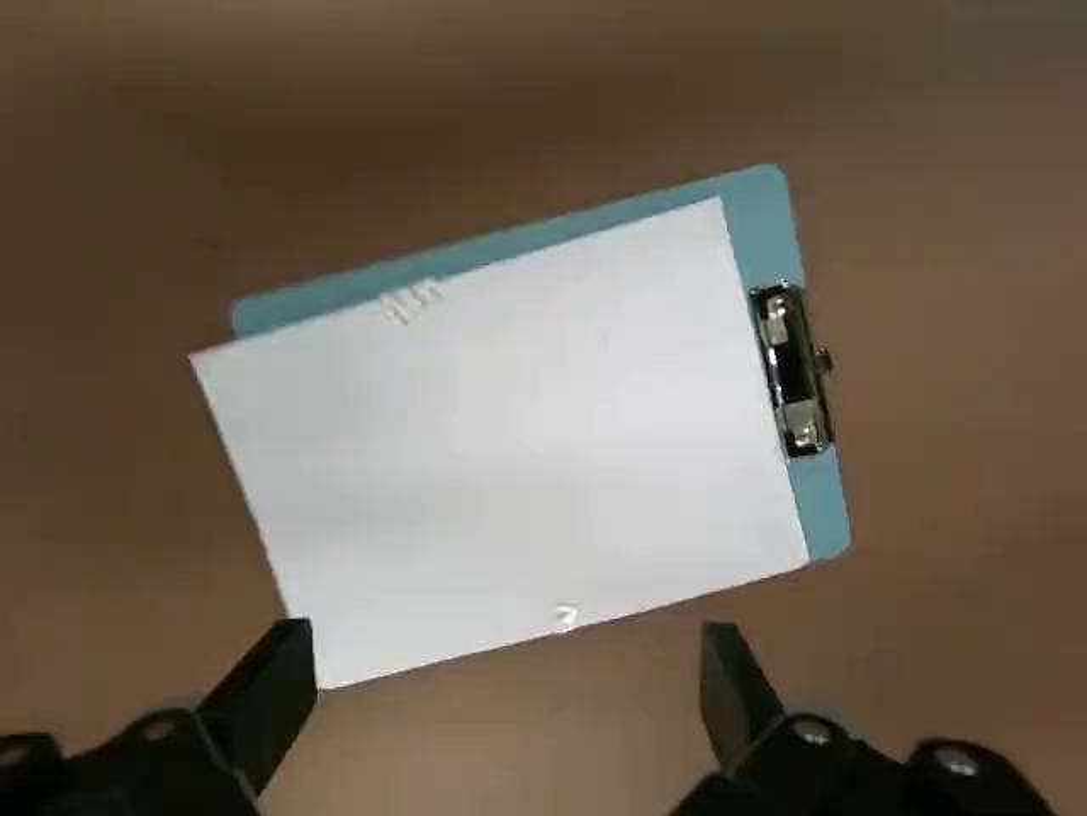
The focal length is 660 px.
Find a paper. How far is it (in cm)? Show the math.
Pixel: (522, 449)
Edge pixels: (259, 524), (765, 380)
Apparent size = sqrt((765 - 259)**2 + (524 - 380)**2) = 526 px
True size ~ 29.6 cm
Distance = focal length * true size / apparent size = 660 * 29.6 / 526 = 37.1 cm
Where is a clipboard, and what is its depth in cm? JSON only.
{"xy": [753, 194], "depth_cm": 34.8}
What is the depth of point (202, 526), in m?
0.38
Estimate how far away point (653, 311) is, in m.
0.35
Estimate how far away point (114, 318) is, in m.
0.36
